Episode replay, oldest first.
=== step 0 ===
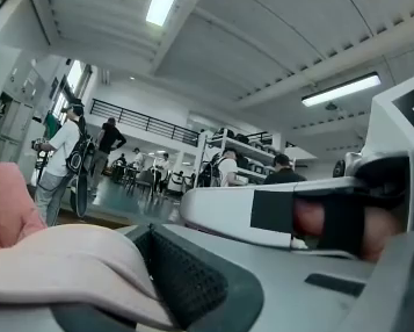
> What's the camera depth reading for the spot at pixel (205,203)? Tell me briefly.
4.5 inches.
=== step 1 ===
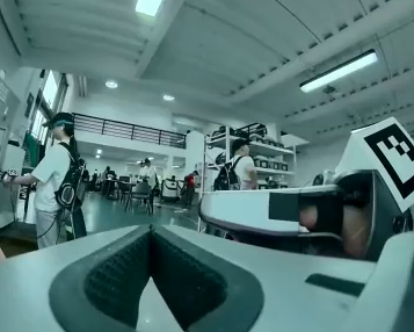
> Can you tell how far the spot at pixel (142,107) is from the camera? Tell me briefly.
Maybe 174.0 inches.
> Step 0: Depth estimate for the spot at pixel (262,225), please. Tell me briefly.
Close to 3.7 inches.
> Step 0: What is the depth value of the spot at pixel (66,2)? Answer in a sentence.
I'd estimate 47.8 inches.
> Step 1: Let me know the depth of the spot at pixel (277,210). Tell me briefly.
Approximately 4.9 inches.
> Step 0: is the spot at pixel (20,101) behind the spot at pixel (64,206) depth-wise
no
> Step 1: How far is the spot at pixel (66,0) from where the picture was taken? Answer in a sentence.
It's about 38.5 inches away.
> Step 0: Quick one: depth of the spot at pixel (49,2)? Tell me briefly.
About 43.8 inches from the camera.
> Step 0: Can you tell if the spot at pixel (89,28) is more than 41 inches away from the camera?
yes
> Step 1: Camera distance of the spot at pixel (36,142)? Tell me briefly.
Somewhere near 93.7 inches.
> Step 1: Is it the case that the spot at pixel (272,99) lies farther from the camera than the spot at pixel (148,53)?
yes
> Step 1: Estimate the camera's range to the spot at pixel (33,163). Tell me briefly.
About 90.3 inches.
